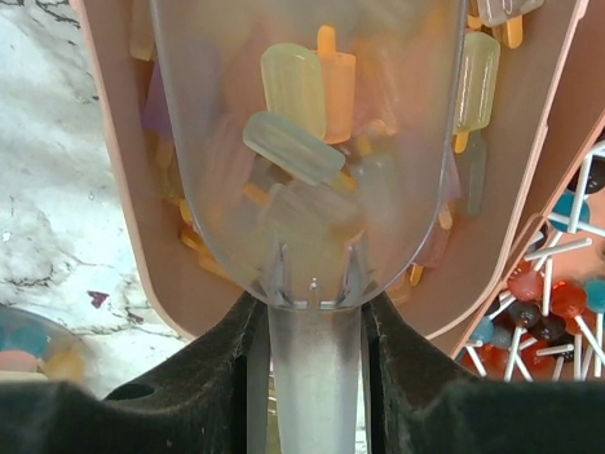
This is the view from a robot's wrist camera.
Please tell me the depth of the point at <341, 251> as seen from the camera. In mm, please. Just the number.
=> 125
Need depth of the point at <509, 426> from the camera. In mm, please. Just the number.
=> 31
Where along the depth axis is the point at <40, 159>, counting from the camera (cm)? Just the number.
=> 16.3
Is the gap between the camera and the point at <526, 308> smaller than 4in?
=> no
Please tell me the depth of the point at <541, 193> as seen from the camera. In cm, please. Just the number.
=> 13.3
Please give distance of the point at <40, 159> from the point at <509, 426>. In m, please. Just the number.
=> 0.165
